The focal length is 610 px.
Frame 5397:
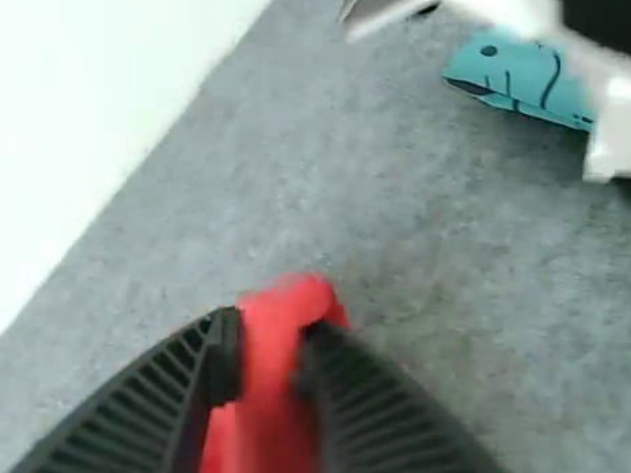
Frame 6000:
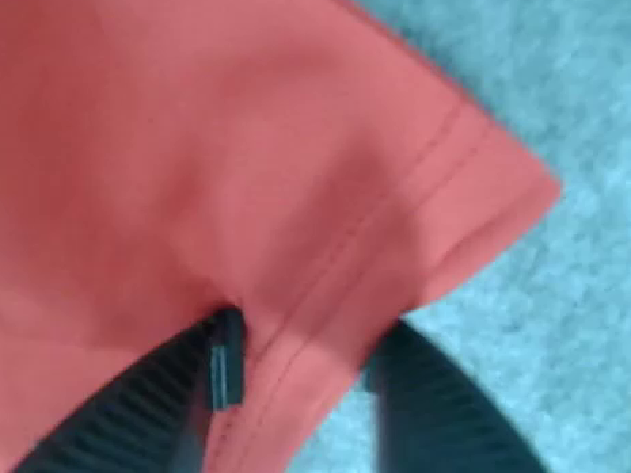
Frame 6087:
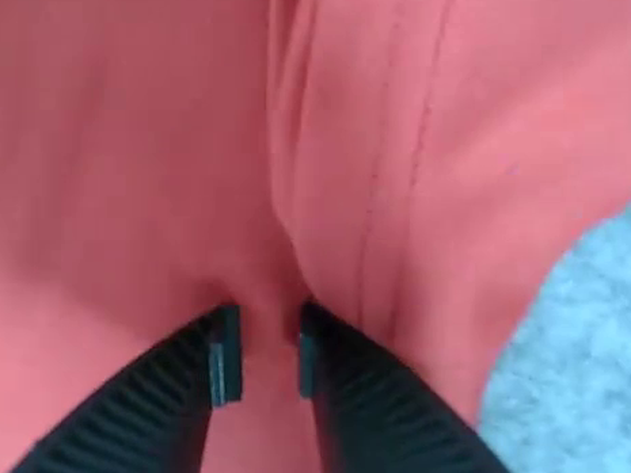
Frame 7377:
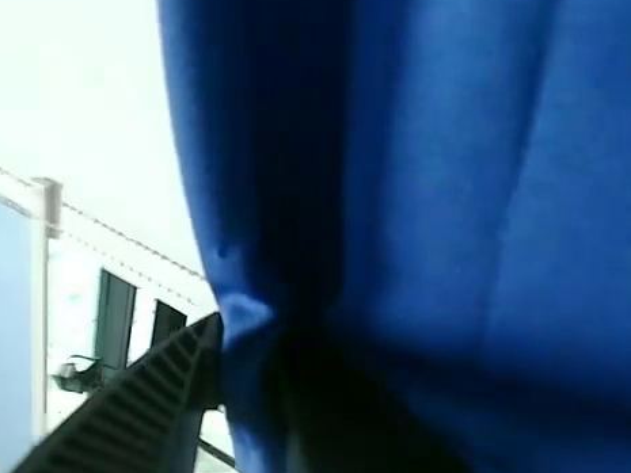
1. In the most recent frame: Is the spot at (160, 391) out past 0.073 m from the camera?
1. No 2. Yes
2.
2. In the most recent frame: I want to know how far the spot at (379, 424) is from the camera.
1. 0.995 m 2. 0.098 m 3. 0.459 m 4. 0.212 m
2.
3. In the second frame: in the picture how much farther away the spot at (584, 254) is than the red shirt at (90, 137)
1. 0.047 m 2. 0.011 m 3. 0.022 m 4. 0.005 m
3.
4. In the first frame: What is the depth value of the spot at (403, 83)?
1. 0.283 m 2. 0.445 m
2.
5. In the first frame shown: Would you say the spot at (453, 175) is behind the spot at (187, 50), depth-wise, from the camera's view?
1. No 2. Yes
1.
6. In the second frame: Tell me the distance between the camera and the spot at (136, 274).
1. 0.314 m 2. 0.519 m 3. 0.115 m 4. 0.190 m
3.
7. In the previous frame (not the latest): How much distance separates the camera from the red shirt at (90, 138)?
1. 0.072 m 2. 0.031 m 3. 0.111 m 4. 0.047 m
3.
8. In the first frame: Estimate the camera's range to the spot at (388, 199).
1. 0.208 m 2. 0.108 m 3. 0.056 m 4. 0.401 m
4.
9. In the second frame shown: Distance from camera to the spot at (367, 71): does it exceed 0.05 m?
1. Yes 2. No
1.
